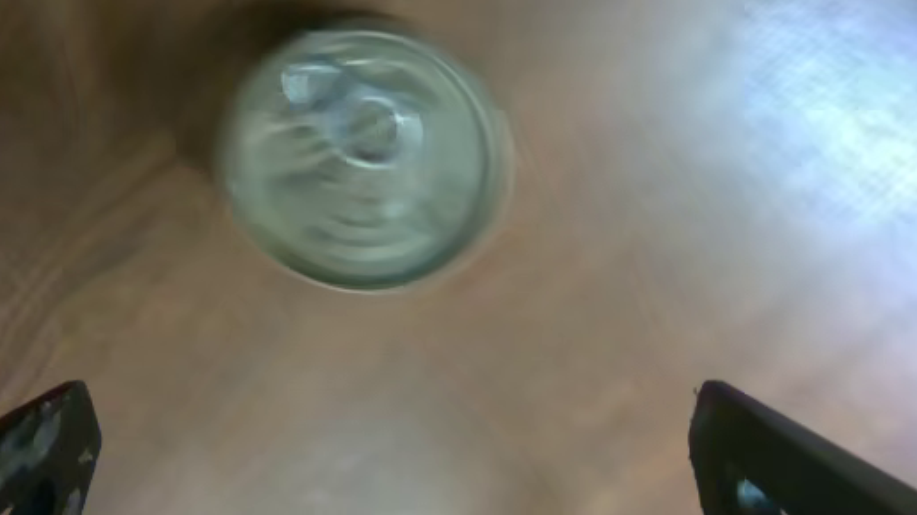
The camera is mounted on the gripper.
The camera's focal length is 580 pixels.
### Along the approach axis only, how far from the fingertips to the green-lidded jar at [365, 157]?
3.0 in

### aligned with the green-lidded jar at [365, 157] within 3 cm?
yes

